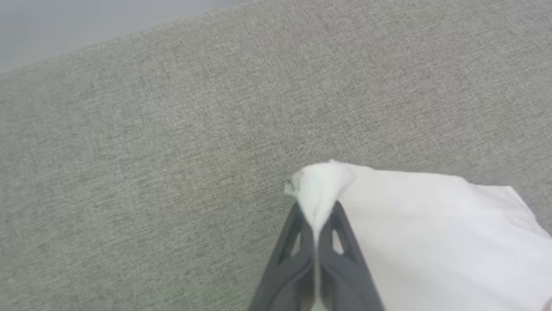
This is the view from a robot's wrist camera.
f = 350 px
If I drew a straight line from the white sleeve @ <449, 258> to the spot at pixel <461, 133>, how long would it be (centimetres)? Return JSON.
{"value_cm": 7.2}

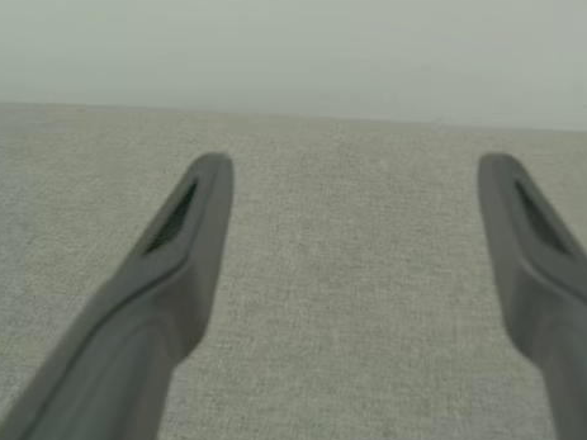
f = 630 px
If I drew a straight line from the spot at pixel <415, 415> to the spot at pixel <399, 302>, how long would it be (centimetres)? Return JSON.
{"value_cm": 6.6}

